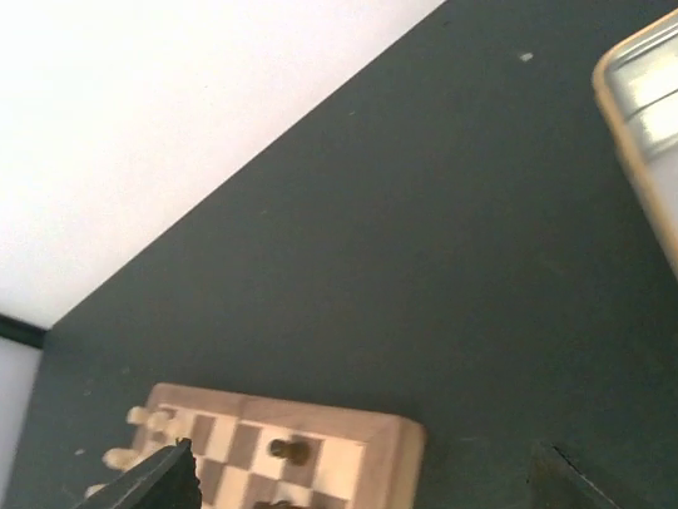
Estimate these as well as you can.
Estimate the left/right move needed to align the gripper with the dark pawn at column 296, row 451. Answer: Left 0.038 m
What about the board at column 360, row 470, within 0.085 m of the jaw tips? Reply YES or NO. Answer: NO
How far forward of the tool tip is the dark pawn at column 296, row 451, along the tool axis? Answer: 0.162 m
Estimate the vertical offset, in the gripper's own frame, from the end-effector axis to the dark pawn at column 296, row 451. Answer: Down 0.146 m
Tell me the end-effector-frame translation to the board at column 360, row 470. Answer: Right 0.002 m, then down 0.141 m, then forward 0.142 m
